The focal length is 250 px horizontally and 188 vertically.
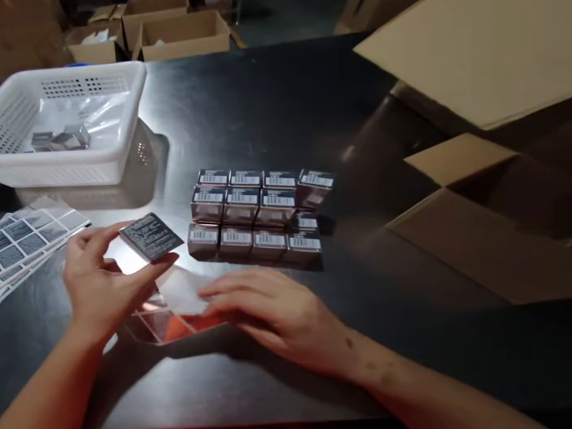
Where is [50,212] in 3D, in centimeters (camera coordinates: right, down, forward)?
(-39.2, -1.3, 33.6)

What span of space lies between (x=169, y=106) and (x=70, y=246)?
2.362ft

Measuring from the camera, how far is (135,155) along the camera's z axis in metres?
0.48

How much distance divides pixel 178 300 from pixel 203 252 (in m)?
0.14

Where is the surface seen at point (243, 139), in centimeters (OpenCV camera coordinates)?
(-11.3, -27.7, 75.0)

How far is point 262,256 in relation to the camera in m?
0.36

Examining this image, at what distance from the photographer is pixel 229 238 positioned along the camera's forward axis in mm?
335

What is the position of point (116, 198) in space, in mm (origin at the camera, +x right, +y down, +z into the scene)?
(-292, -46, 398)

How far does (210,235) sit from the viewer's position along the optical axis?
13.06 inches

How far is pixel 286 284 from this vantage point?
0.22 m

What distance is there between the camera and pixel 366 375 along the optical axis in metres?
0.21

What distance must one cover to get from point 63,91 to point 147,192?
0.43 m

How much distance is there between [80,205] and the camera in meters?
0.36

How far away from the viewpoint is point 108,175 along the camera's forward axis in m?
0.38

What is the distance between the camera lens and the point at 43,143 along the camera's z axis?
1.293 feet
